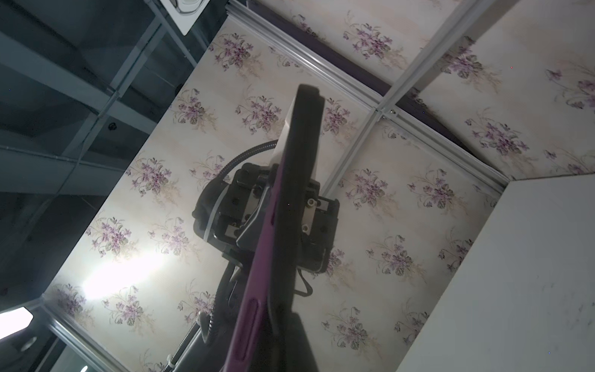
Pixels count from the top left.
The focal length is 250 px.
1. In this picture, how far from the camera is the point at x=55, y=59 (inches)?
80in
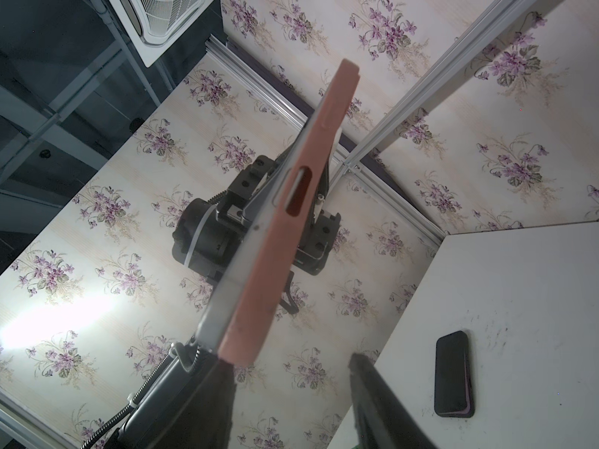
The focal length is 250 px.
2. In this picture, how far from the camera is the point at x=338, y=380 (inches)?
30in
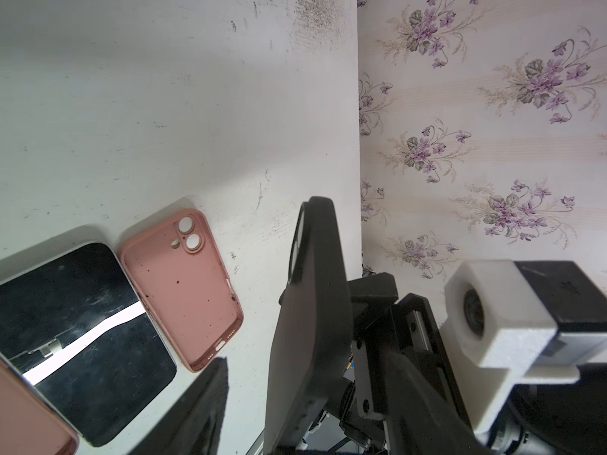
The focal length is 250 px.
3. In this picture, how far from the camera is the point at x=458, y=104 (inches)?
19in
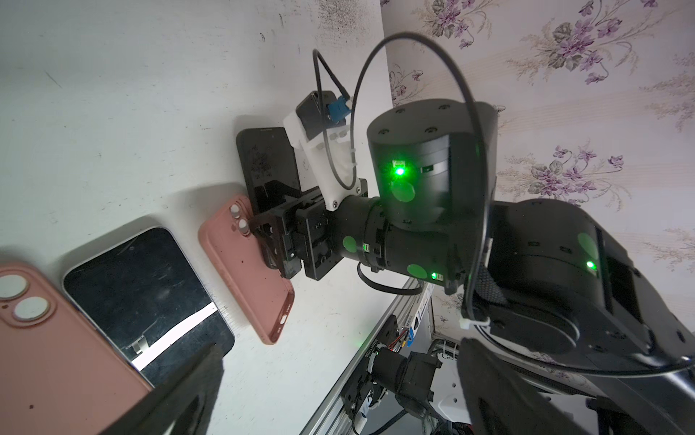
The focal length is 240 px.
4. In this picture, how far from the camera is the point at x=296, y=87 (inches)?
13in
